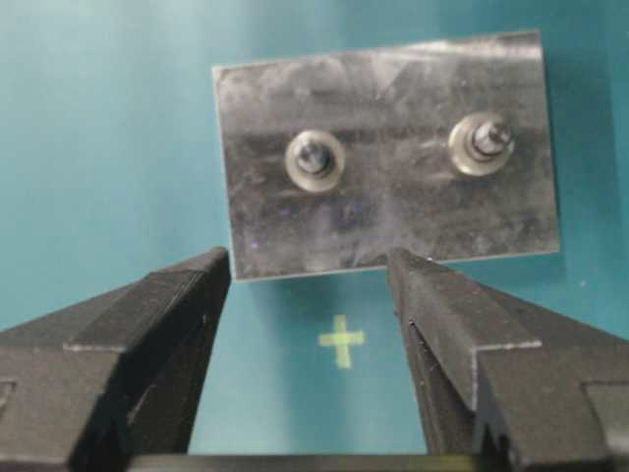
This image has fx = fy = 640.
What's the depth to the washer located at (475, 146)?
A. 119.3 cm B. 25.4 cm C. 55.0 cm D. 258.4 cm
B. 25.4 cm
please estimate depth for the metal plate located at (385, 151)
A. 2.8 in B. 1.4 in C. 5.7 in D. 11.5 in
D. 11.5 in
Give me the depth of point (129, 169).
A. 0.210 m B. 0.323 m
B. 0.323 m
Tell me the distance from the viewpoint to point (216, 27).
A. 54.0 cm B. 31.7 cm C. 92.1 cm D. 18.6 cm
B. 31.7 cm
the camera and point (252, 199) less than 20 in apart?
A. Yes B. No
A. Yes
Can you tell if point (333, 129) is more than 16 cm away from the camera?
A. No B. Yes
B. Yes
